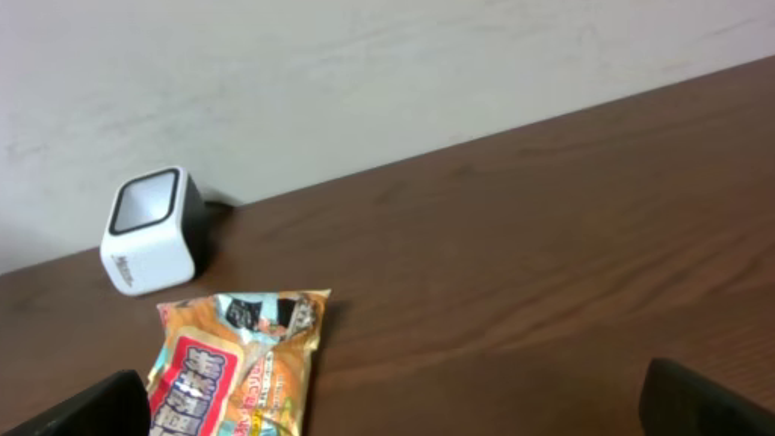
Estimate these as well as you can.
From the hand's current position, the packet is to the left.
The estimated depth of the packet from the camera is 12.3 inches.
